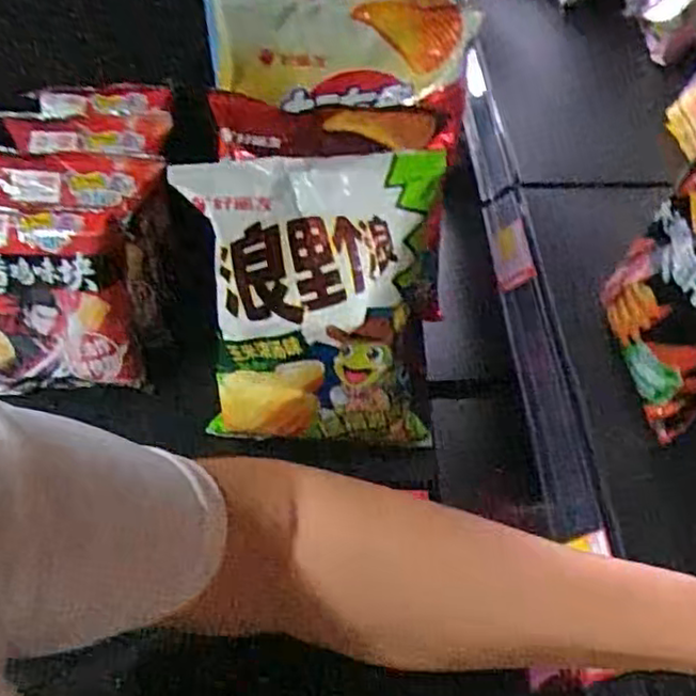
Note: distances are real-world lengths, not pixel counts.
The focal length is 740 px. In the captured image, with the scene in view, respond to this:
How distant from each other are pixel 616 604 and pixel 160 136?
481 millimetres

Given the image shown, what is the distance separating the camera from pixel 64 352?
559 millimetres

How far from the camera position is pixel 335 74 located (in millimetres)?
608

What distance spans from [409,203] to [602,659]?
28.1 cm

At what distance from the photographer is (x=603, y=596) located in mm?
350

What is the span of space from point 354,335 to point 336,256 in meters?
0.05

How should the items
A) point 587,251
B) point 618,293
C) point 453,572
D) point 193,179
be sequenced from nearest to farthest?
1. point 453,572
2. point 193,179
3. point 618,293
4. point 587,251

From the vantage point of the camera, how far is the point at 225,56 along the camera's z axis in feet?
1.90

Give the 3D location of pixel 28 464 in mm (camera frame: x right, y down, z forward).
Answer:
(-118, 43, 275)

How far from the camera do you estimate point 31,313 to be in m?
0.55

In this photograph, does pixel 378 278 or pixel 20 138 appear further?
pixel 20 138

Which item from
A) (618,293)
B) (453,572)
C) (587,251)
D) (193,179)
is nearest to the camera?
(453,572)

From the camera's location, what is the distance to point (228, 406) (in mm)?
547

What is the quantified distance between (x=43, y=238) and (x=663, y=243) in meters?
0.46

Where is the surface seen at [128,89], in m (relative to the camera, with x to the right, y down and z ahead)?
(-0.190, -0.224, 0.643)

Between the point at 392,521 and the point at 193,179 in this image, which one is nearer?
the point at 392,521

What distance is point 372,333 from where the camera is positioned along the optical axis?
49.3 cm

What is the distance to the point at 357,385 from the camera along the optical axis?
51.5 centimetres

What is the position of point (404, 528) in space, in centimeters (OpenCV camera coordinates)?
(2.8, 9.1, 37.4)

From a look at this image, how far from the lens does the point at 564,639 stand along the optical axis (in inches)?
13.82

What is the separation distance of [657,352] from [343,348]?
0.24 meters

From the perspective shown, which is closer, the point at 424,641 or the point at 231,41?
the point at 424,641

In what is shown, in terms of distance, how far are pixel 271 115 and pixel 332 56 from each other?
4.26 inches
